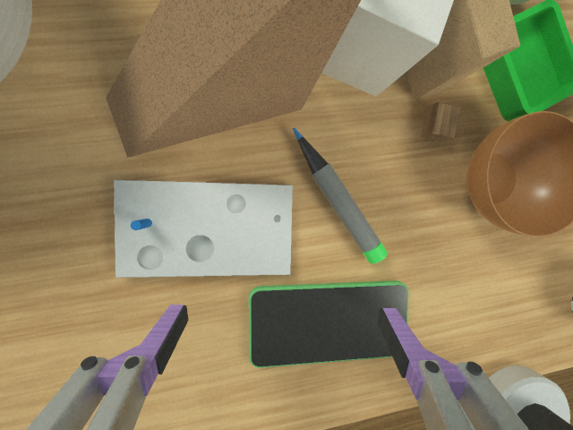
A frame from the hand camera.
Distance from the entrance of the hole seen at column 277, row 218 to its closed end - 0.3 centimeters
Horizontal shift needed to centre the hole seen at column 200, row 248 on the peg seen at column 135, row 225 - 4.4 centimeters
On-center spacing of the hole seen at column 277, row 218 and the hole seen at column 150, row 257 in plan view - 10.4 centimeters
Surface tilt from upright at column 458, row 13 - 0 degrees
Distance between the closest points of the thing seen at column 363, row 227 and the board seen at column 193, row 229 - 1.8 centimeters
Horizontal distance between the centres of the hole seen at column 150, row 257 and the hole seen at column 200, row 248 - 3.8 centimeters
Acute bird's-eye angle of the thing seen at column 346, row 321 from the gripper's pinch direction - 1 degree
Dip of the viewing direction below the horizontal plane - 82 degrees
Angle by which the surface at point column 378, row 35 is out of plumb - 0 degrees
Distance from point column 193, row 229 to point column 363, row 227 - 13.6 centimeters
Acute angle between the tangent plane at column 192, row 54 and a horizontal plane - 48 degrees
